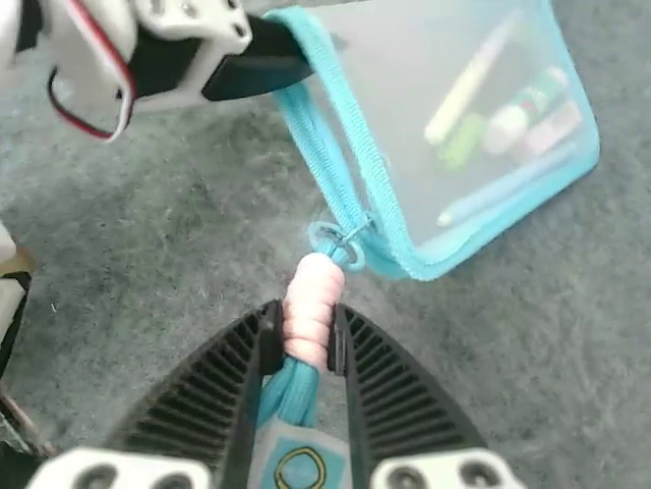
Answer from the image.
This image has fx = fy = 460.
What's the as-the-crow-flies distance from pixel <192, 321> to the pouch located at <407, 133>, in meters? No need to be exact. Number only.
0.16
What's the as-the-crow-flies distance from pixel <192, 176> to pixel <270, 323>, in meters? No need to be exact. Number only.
0.18
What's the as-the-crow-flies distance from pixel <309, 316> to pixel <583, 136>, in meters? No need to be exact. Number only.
0.26
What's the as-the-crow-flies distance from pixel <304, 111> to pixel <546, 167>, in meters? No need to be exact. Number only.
0.17
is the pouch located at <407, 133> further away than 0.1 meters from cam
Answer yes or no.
Yes.
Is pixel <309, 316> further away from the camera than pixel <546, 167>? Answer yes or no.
No.
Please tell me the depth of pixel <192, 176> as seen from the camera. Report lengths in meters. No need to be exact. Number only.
0.27
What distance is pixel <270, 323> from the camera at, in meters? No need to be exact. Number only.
0.12
